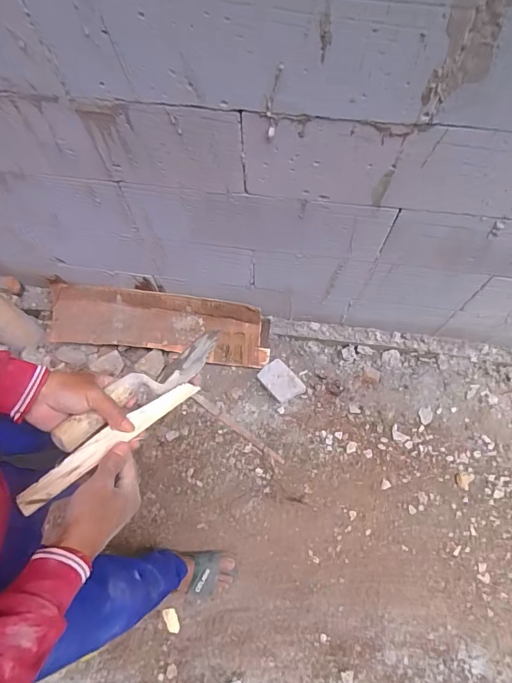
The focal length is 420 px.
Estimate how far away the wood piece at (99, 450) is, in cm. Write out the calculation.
Edges: (18, 509), (187, 383)
Physical size ≈ 26.0 cm
Size in pixels = √((187 - 18)² + (509 - 383)²) = 211 px
Distance = focal length · physical size / size in pixels = 420 · 26.0 / 211 = 51.8 cm
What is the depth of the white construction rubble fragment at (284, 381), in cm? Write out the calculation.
Edges: (265, 365), (295, 397)
Physical size ≈ 14.6 cm
Size in pixels = √((295 - 265)² + (397 - 365)²) = 44 px
Distance = focal length · physical size / size in pixels = 420 · 14.6 / 44 = 139.4 cm
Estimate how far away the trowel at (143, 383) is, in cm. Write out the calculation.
Edges: (52, 441), (216, 342)
Physical size ≈ 26.2 cm
Size in pixels = √((216 - 52)² + (441 - 342)²) = 192 px
Distance = focal length · physical size / size in pixels = 420 · 26.2 / 192 = 57.3 cm
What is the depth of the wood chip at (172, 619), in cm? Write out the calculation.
Edges: (167, 608), (175, 634)
Physical size ≈ 7.4 cm
Size in pixels = √((175 - 167)² + (634 - 608)²) = 27 px
Distance = focal length · physical size / size in pixels = 420 · 7.4 / 27 = 115.1 cm
